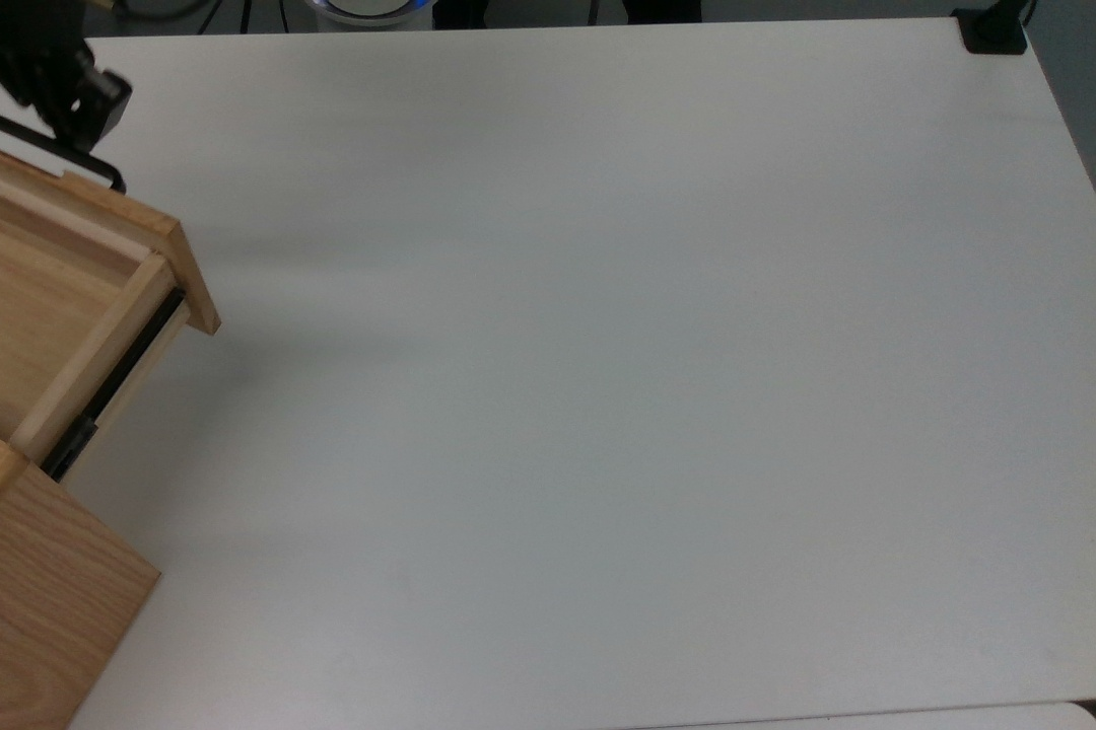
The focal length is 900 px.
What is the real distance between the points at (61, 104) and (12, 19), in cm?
8.8
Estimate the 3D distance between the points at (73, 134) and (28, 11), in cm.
12.9
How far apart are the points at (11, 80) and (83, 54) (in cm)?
8.6
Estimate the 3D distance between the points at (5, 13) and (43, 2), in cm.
2.3
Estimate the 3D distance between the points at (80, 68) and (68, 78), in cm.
1.1
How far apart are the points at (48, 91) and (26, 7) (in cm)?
8.0
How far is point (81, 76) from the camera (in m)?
0.61
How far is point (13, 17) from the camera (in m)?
0.55
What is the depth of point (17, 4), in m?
0.55
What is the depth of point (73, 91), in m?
0.62
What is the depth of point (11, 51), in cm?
57.4
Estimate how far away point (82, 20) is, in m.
0.60
